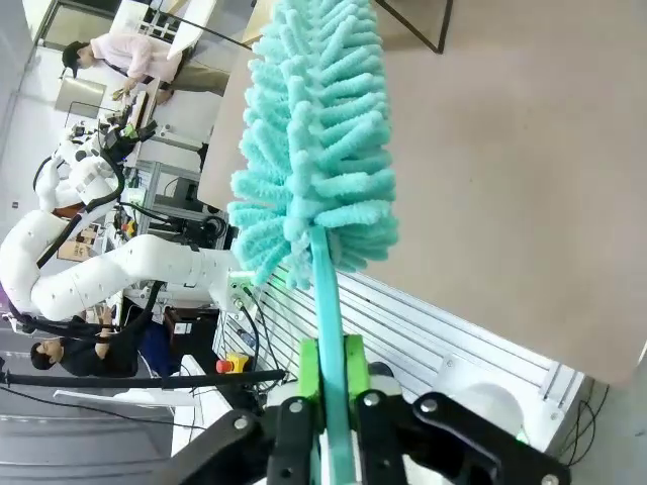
nearest pick (the spot at (x=373, y=53), the spot at (x=598, y=154)) = The spot at (x=373, y=53).
foreground pick, the spot at (x=329, y=293) vs the spot at (x=618, y=199) = The spot at (x=329, y=293).
the spot at (x=345, y=58) depth estimate = 15.0 cm.
